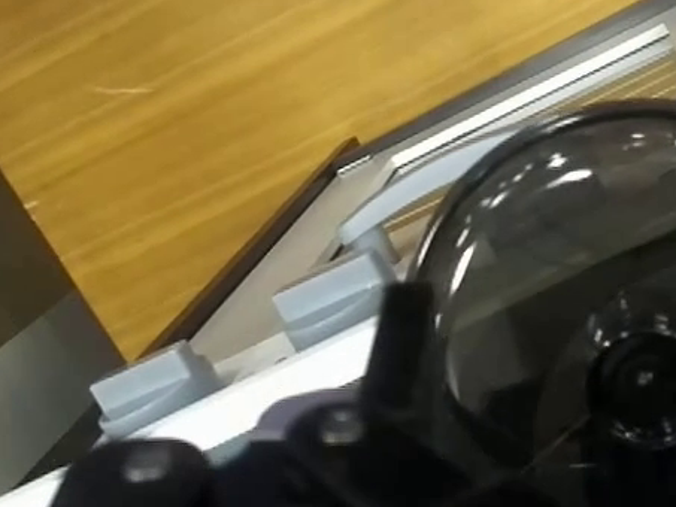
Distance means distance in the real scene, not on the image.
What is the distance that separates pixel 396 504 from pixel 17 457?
876 millimetres

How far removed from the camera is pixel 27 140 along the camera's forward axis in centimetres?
88.5

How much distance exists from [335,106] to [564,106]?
27.3cm

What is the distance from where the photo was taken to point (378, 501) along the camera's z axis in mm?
105

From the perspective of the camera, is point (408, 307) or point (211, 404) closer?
point (408, 307)

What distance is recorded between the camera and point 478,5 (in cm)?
76.5

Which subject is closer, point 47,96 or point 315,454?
point 315,454

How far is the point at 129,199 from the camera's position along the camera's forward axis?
88.2 centimetres

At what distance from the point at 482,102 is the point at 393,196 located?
0.347 meters

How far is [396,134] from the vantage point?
767mm

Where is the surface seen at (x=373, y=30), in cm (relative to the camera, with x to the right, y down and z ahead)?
(2.6, -16.1, 79.0)

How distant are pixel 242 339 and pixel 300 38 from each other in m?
0.419

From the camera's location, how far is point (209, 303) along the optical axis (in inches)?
20.17

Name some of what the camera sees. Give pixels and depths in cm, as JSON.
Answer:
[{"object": "black lid", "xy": [648, 306], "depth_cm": 26.4}]

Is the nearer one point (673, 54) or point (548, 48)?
point (673, 54)

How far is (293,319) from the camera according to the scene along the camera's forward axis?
1.152 feet

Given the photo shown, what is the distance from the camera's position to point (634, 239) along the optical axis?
0.260 metres

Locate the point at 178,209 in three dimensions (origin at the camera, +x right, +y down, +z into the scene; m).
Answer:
(-0.119, -0.035, 0.875)
